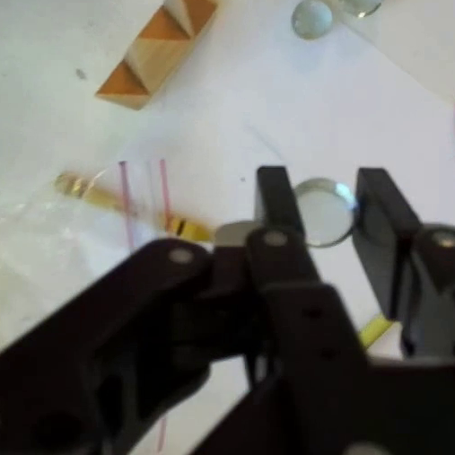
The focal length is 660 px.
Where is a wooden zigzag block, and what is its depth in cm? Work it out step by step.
Position in the image: (161, 48)
Edge pixels: (137, 36), (178, 66)
Size in the image = sqrt((178 - 137)^2 + (66 - 36)^2) = 51 px
Physical size ≈ 2.2 cm
Distance from the camera = focal length * physical size / size in the image = 660 * 2.2 / 51 = 28.5 cm
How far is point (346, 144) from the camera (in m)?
0.31
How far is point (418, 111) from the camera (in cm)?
30.6
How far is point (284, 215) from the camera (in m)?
0.14
